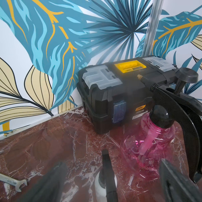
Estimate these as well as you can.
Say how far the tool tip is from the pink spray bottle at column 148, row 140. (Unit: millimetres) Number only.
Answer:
198
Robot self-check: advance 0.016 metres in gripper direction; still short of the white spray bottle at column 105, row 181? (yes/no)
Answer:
Yes
